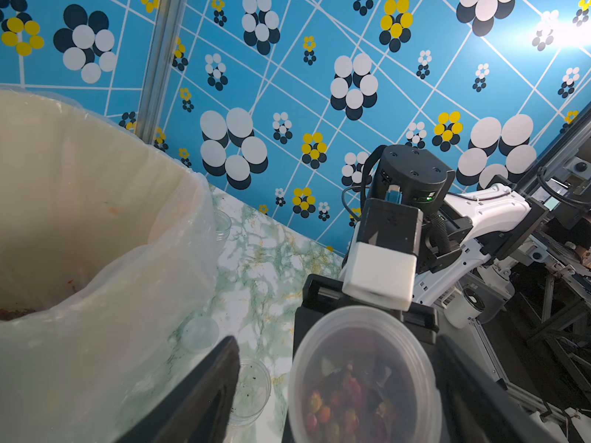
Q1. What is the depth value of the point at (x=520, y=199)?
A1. Around 33.6 centimetres.

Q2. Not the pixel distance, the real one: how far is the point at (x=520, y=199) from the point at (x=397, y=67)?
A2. Around 42.9 centimetres.

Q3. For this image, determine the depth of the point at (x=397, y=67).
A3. Around 58.5 centimetres.

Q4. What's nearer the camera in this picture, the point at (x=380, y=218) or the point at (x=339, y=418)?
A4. The point at (x=339, y=418).

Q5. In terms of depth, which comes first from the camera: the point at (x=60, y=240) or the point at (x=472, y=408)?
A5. The point at (x=472, y=408).

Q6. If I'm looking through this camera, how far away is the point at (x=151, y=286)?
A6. Around 20.6 centimetres.

